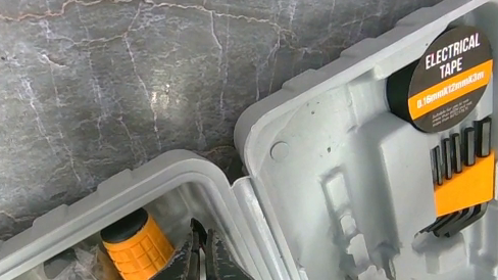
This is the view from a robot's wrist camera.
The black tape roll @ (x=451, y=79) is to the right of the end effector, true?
yes
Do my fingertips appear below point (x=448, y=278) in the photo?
No.
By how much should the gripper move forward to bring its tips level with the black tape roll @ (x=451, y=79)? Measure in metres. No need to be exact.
0.06 metres or so.
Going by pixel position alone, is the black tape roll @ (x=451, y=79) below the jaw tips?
No.
